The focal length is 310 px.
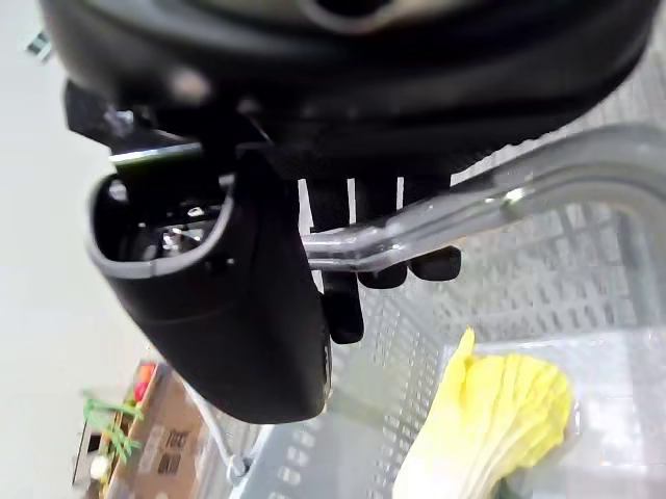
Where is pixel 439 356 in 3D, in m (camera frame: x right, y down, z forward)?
(0.119, 0.124, 0.384)

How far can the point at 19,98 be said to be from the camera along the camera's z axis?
1.413 metres

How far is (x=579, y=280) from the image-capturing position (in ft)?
0.837

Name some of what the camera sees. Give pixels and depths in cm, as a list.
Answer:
- basket handle (563, 177): 6.4 cm

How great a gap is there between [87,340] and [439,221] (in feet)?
6.060

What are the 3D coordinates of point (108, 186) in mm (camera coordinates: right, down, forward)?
(-44, -13, 59)

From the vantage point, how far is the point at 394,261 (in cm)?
8.8

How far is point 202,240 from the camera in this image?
5.6 cm

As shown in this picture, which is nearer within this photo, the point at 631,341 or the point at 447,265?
the point at 447,265

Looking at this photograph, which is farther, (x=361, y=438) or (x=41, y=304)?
(x=41, y=304)

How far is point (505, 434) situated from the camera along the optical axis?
236 millimetres

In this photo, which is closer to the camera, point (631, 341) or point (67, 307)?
point (631, 341)

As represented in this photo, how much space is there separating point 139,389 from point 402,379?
136.4 centimetres

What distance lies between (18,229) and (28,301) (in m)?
0.320

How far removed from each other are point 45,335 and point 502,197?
1865 millimetres

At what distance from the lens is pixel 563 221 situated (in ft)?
0.766

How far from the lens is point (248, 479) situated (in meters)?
0.231

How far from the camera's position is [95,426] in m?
1.268
